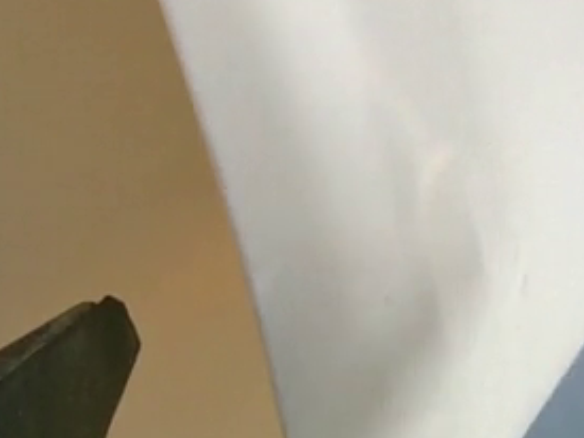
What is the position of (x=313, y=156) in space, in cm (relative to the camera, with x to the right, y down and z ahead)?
(0.3, -0.9, 13.0)

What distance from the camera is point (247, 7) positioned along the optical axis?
119mm

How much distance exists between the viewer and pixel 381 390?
147mm

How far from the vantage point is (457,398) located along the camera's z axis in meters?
0.168

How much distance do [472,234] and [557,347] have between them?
53mm

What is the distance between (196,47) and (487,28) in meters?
0.070

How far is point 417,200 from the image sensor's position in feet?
0.490

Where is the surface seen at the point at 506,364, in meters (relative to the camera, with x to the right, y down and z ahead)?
(0.043, 0.029, 0.183)

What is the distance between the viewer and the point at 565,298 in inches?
7.90

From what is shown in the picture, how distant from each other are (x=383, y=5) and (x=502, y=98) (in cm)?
3.9

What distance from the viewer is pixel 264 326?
0.408 ft

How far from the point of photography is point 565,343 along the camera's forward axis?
0.205 meters

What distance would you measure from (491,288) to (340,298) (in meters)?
0.046

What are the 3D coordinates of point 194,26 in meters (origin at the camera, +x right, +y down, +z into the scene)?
(-0.012, -0.023, 0.112)

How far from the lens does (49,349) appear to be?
0.122 metres

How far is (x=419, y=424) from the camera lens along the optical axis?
0.158 metres
